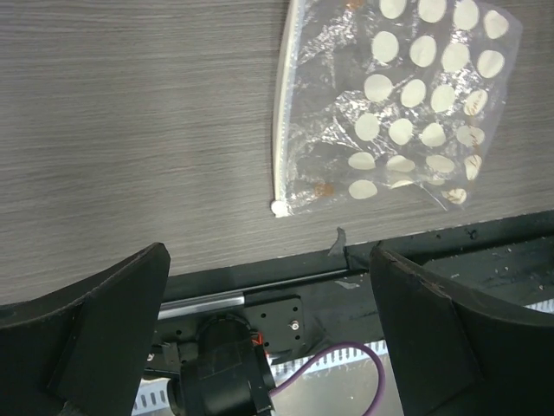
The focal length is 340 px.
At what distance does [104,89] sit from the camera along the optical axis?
32.8 centimetres

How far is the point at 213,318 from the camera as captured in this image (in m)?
0.396

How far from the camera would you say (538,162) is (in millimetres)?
468

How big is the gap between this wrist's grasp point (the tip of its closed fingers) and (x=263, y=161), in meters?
0.241

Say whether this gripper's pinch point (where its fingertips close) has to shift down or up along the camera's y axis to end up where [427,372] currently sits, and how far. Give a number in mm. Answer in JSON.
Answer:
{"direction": "down", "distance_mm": 28}

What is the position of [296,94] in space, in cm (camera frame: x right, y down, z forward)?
(2.0, -12.2, 36.0)

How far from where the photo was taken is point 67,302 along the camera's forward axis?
0.082 meters

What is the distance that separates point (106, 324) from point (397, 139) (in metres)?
0.348

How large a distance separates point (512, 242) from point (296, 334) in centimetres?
34.4

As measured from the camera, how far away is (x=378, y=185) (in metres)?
0.366

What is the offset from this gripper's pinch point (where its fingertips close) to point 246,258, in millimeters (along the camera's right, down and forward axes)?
(-34, 39, 251)

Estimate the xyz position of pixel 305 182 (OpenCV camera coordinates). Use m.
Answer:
(0.032, -0.032, 0.392)

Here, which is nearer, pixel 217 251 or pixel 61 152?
pixel 61 152

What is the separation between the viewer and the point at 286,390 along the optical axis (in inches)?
17.81

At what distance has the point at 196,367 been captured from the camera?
0.293 m

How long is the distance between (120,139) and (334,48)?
0.237 metres

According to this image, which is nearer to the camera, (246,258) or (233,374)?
(233,374)

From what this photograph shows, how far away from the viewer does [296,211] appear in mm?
396

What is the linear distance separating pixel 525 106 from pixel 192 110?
0.425 meters

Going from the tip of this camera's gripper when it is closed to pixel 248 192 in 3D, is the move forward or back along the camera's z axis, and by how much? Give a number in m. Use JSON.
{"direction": "forward", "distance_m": 0.233}

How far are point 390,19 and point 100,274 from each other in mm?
354

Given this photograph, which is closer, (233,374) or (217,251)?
(233,374)

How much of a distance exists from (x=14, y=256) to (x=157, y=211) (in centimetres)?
14.8

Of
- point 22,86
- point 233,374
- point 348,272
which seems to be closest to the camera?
point 233,374

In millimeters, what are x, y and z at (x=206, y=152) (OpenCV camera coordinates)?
(-76, -61, 362)

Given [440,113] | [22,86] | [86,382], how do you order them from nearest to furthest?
[86,382] → [22,86] → [440,113]

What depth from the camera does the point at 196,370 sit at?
290 mm
